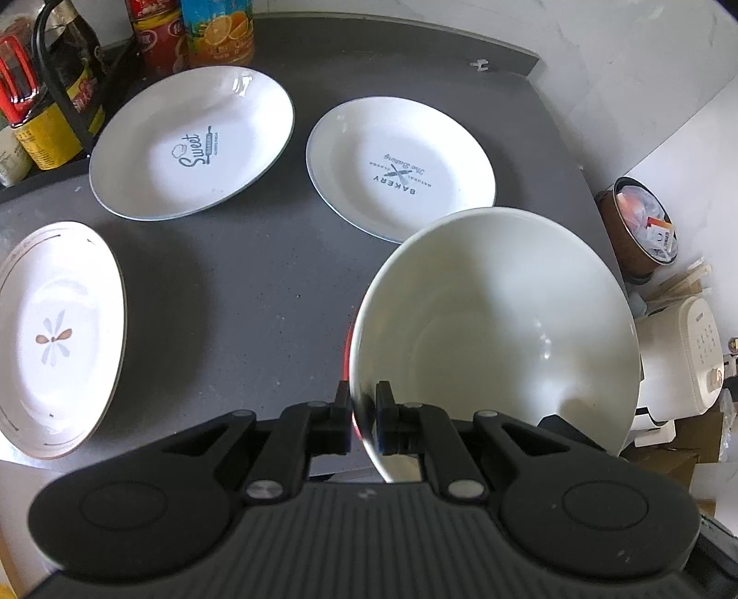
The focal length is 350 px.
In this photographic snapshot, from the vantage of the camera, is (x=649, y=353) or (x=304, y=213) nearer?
(x=304, y=213)

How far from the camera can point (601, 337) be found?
14.9 cm

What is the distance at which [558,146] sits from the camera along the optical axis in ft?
1.232

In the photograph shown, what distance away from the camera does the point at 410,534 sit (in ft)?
0.157

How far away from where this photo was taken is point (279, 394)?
23.2 cm

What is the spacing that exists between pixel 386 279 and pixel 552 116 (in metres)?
0.653

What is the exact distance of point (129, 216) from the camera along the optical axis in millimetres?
211

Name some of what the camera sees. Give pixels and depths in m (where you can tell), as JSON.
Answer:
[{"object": "flower plate", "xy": [55, 336]}, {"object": "plain white bowl", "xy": [498, 332], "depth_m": 0.187}, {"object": "grey counter", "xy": [258, 286], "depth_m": 0.251}, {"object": "white rice cooker", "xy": [678, 360]}, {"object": "black wire rack", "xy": [66, 110]}]

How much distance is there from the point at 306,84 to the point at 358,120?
0.101 m

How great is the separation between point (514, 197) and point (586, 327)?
0.704 feet

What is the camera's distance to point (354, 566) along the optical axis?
0.041 metres

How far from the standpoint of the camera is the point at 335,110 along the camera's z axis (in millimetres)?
275

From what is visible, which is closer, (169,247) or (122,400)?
(122,400)

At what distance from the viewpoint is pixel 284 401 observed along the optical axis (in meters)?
0.231

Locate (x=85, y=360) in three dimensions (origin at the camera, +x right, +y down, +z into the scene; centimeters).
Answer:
(-22.3, 4.3, 20.2)

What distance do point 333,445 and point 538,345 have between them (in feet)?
0.459

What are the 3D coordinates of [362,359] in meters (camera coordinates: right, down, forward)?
(-0.001, 0.021, 0.132)

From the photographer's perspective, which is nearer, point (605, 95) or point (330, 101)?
point (330, 101)
